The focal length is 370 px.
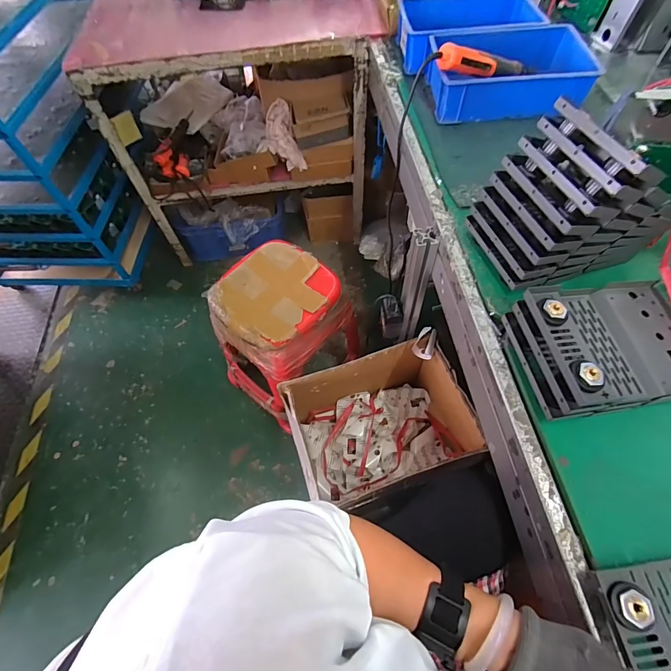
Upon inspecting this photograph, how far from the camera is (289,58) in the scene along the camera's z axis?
38.11 inches

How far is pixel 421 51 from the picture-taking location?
802 millimetres

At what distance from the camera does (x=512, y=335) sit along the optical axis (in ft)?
1.624

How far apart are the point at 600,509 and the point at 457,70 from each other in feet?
2.457

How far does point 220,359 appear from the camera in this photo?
4.387ft

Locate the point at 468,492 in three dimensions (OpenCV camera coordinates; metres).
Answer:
(0.204, 0.241, 0.564)

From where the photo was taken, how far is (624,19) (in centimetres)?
81.0

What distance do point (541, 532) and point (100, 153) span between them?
152.3 cm

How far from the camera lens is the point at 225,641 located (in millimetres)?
149

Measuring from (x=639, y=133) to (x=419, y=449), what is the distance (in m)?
0.769

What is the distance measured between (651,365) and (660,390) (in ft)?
0.105

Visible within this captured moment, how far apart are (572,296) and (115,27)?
1359mm

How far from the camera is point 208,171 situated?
125.9 centimetres

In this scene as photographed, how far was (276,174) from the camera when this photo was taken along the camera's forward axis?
4.194 ft

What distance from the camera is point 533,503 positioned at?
0.442 meters

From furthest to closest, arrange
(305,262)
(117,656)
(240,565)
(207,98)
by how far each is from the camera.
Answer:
(207,98)
(305,262)
(240,565)
(117,656)

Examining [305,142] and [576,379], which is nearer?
[576,379]

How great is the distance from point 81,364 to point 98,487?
0.468 meters

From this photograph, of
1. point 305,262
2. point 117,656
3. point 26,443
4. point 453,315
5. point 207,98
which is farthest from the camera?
point 207,98

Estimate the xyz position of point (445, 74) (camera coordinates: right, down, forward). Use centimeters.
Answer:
(20.6, -49.1, 69.5)

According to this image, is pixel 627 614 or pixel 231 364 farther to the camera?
pixel 231 364

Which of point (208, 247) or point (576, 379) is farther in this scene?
point (208, 247)

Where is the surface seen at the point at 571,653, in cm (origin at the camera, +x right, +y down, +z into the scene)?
(18.4, 24.7, 28.6)
